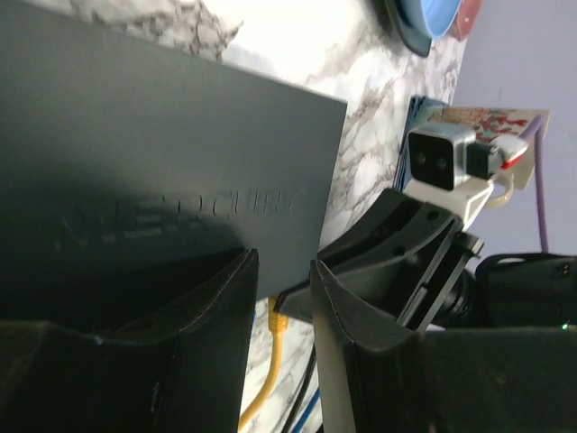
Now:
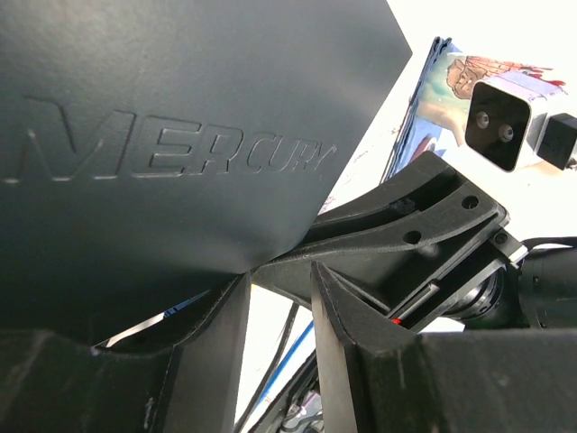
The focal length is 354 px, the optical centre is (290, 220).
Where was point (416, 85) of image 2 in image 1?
[402, 137]
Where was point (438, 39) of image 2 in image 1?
[414, 99]
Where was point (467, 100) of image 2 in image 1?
hidden
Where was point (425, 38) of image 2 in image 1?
[401, 100]
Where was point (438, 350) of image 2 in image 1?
on the gripper
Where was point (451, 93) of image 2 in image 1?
hidden
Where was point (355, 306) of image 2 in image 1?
on the gripper
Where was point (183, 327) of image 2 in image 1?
on the gripper
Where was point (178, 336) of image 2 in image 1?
on the gripper
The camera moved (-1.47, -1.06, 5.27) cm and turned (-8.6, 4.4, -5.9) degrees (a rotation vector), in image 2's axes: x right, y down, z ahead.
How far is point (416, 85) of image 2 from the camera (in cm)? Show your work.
Match in image 1: (402, 137)
Lens distortion: small
With the camera's turn undone = (402, 137) rotated by (8.6, -4.4, 5.9) degrees = (388, 92)
Shift in x = 388 - 416 = -28 px
Pixels from centre = 388 - 290 = 98 px
Depth = (focal length · move right - pixels from centre · move ahead) / shift = (354 · (-1.47) - 98 · 5.27) / (-28) = (-520.38 - 516.46) / (-28) = -1036.84 / (-28) = 37.0 cm
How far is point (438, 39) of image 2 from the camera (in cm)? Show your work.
Match in image 1: (414, 99)
Lens distortion: small
With the camera's turn undone = (414, 99) rotated by (8.6, -4.4, 5.9) degrees = (406, 53)
Shift in x = 406 - 438 = -32 px
Pixels from centre = 406 - 290 = 116 px
Depth = (focal length · move right - pixels from centre · move ahead) / shift = (354 · (-1.47) - 116 · 5.27) / (-32) = (-520.38 - 611.32) / (-32) = -1131.7 / (-32) = 35.4 cm
